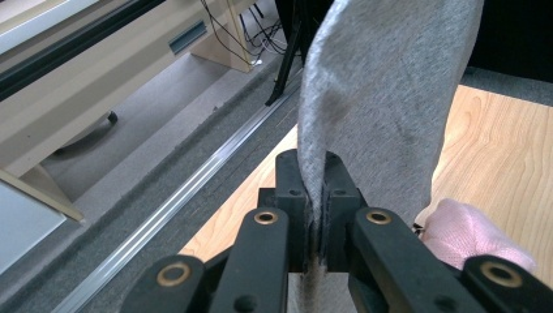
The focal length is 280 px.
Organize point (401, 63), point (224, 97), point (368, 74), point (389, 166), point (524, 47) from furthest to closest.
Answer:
point (224, 97)
point (524, 47)
point (389, 166)
point (401, 63)
point (368, 74)

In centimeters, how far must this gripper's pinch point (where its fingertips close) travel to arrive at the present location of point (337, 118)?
2.8

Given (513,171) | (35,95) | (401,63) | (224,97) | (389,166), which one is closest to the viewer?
(401,63)

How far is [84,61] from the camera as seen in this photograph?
1026 millimetres

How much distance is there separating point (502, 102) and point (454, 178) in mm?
181

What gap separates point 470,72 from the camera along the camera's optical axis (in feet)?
4.182

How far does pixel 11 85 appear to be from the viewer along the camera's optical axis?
2.120ft

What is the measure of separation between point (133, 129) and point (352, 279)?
169.5 centimetres

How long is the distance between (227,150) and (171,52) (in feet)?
1.658

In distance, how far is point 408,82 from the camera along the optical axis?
134 mm

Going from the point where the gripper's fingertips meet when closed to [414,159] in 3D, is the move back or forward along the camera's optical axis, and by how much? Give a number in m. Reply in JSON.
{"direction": "forward", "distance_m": 0.058}

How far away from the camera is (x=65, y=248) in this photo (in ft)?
3.847

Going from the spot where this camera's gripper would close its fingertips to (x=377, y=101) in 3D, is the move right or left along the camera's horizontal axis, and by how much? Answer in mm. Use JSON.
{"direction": "right", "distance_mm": 34}

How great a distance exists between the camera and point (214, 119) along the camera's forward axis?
57.90 inches

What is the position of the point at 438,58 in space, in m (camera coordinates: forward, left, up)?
(0.133, -0.077, 0.047)

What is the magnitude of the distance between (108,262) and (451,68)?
4.230 feet

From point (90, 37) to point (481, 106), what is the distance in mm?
885

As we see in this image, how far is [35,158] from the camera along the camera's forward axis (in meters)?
1.039

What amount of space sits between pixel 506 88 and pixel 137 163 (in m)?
1.692

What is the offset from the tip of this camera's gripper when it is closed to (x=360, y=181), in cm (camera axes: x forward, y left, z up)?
(3.7, -3.5, -0.6)

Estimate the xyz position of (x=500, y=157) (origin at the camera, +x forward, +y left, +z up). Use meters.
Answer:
(0.406, -0.323, -0.001)

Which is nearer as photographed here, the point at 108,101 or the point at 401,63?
the point at 401,63

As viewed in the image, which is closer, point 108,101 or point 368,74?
point 368,74

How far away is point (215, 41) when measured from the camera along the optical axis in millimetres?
1620

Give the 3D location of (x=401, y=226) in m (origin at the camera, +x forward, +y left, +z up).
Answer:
(0.068, -0.030, -0.017)

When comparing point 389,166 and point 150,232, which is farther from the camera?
point 150,232

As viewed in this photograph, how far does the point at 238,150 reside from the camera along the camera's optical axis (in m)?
1.312
